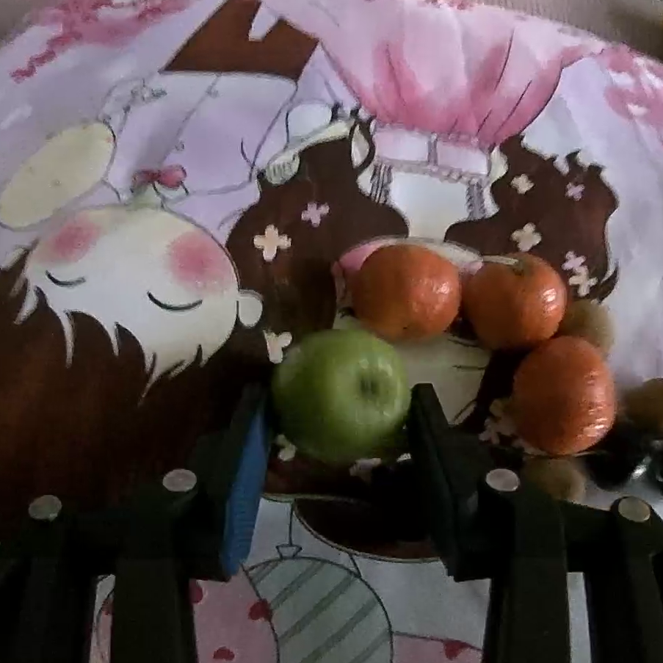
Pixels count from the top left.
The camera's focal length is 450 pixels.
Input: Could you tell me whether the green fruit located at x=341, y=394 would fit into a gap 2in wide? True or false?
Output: true
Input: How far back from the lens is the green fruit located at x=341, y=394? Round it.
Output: The camera is 11cm from the green fruit located at x=341, y=394.
